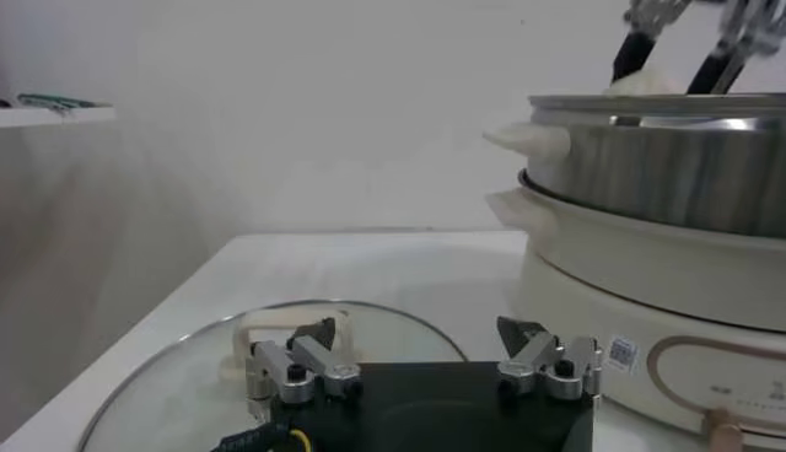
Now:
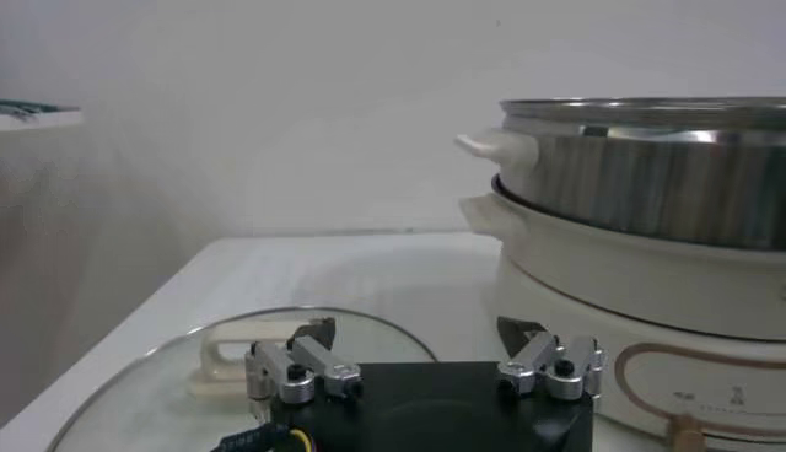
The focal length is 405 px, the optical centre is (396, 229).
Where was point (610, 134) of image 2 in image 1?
[643, 124]
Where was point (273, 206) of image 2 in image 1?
[294, 204]
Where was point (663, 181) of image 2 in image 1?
[699, 170]
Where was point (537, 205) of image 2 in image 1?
[566, 197]
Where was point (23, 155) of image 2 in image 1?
[57, 152]
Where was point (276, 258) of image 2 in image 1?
[298, 254]
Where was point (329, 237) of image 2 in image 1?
[350, 235]
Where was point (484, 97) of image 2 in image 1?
[506, 96]
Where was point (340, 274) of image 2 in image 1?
[362, 270]
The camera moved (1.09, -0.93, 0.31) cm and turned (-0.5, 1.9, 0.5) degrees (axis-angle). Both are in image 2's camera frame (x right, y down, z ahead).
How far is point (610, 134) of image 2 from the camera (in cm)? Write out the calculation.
Same point in image 1: (643, 124)
Lens distortion: small
With the camera's turn undone = (643, 124) rotated by (0.5, -1.9, -0.5) degrees = (625, 120)
Disparity in x = 625 − 610 = 15 px
Pixels from centre = 625 − 396 = 229 px
Depth = (focal length × move right − pixels from centre × move ahead) / disparity = (405 × 1.09 − 229 × 0.31) / 15 = (441.45 − 70.99) / 15 = 370.46 / 15 = 24.7 cm
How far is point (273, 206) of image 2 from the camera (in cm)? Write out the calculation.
Same point in image 1: (294, 204)
Lens distortion: small
With the camera's turn undone = (294, 204) rotated by (0.5, -1.9, -0.5) degrees = (279, 201)
Disparity in x = 279 − 273 = 6 px, too small to triangulate
Depth ≈ 66.8 cm
